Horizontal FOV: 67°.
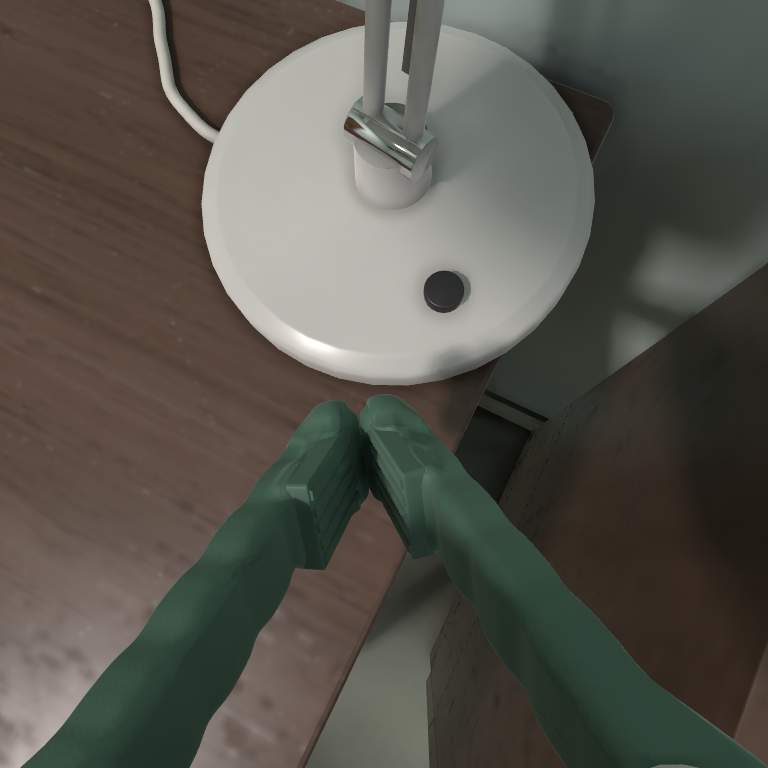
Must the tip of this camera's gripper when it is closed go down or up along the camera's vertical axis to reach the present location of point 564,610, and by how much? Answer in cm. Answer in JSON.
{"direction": "down", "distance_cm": 1.8}

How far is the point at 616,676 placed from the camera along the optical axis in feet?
0.261

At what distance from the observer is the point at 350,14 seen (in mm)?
285

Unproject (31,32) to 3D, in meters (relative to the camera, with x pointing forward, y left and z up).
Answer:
(0.294, 0.180, 0.179)

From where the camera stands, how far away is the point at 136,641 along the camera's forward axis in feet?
0.322

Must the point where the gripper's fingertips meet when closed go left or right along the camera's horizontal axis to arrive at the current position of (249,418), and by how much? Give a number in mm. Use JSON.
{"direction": "left", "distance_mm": 51}

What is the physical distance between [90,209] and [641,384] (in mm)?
393

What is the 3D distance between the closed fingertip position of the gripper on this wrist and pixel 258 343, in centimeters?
9.6

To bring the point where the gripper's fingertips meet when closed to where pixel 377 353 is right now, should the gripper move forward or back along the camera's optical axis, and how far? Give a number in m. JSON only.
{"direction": "forward", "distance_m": 0.052}

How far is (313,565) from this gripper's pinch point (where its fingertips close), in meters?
0.044

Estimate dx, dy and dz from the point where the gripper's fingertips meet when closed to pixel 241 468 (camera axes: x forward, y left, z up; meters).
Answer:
(0.063, 0.053, -0.017)

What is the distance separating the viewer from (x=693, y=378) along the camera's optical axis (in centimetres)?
34.5

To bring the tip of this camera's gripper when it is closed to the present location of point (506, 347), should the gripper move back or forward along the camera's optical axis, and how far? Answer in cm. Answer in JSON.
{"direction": "forward", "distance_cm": 5.7}

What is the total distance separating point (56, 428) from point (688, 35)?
0.309 meters

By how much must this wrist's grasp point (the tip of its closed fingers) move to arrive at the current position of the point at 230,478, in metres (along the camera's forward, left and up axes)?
(0.062, 0.058, -0.021)

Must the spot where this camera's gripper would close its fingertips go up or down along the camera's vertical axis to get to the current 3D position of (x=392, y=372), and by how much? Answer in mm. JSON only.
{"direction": "up", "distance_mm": 23}

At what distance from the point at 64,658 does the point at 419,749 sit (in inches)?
32.66

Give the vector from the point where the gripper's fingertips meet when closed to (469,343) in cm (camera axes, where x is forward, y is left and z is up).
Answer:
(5.1, -4.0, 3.4)

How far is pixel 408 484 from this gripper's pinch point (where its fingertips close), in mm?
44

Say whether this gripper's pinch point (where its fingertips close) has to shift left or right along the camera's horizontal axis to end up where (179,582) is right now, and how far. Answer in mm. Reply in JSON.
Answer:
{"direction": "left", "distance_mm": 33}
